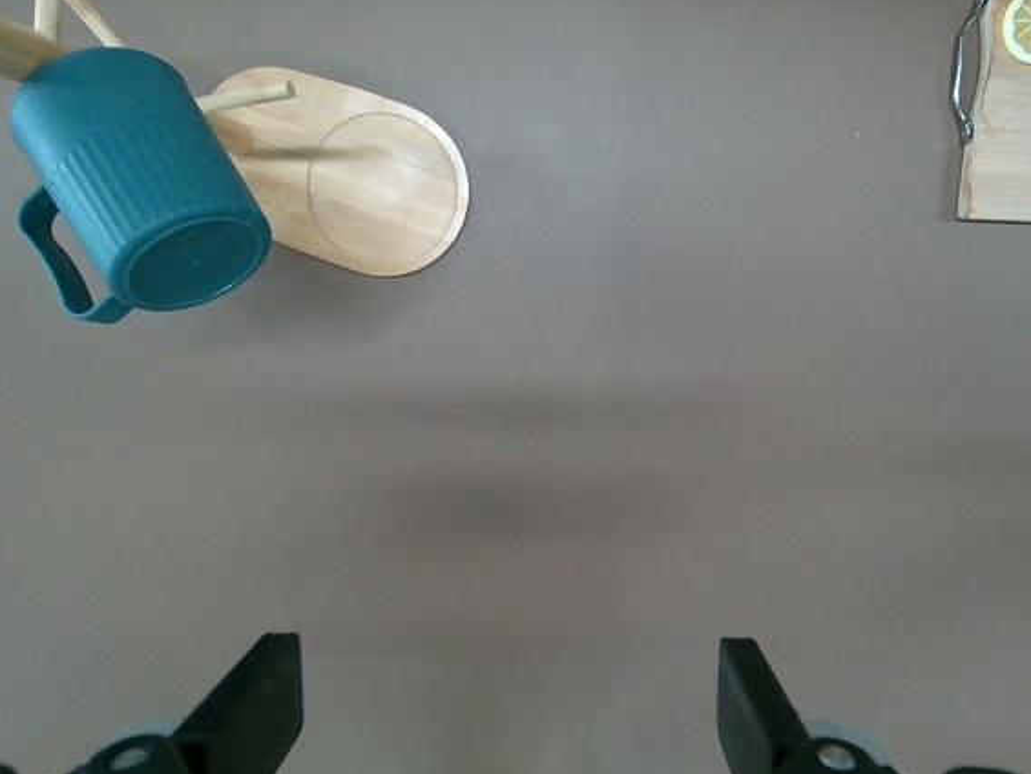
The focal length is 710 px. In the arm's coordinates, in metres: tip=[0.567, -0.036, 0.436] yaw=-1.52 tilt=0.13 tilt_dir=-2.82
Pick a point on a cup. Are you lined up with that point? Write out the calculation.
Cup: at (108, 125)
Where the gripper would land: (528, 346)
Gap right in the picture ≈ -0.186 m
Gap up in the picture ≈ 0.146 m
Picture right, in the arm's axes = (cos(yaw), sin(yaw)) = (cos(-1.52), sin(-1.52)) = (0.051, -0.999)
Picture up, in the arm's axes = (-sin(yaw), cos(yaw)) = (0.999, 0.051)
Move = gap right * picture right + gap up * picture up = -0.186 * (0.051, -0.999) + 0.146 * (0.999, 0.051) = (0.136, 0.193) m
Target = tip + move = (0.567, -0.036) + (0.136, 0.193) = (0.703, 0.157) m
Distance to move = sqrt(0.136^2 + 0.193^2) = 0.236 m
Lined up (within 0.02 m)? 0.236 >= 0.02, so no
